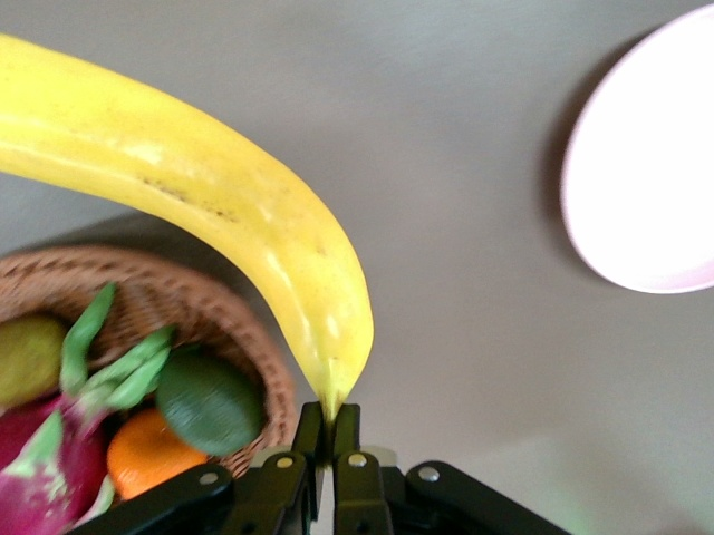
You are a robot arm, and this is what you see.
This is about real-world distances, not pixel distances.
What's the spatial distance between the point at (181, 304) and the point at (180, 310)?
0.005 m

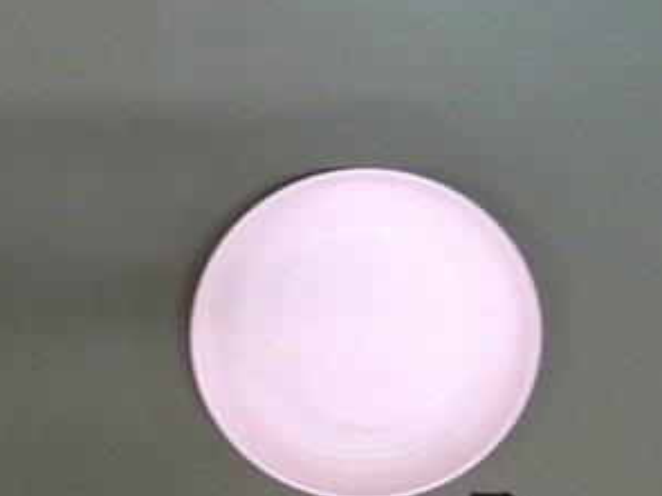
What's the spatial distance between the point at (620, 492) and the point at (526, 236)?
0.172 m

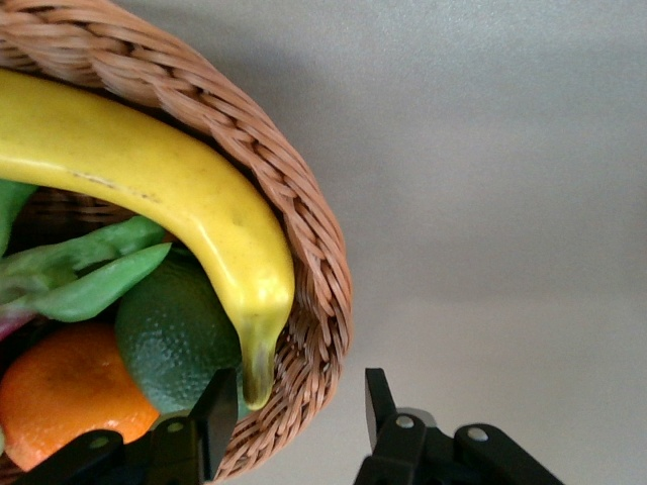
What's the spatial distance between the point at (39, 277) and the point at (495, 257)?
0.232 m

